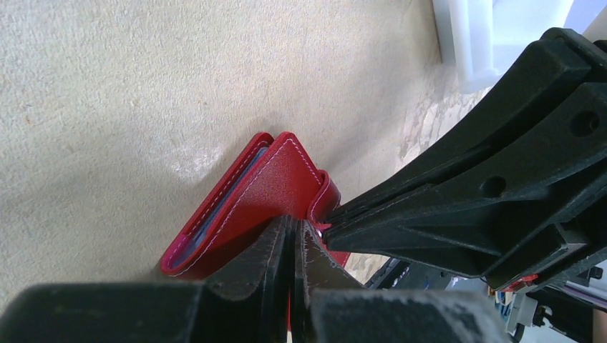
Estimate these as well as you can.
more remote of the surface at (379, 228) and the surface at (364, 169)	the surface at (364, 169)
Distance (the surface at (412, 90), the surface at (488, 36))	0.065 m
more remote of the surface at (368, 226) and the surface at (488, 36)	the surface at (488, 36)
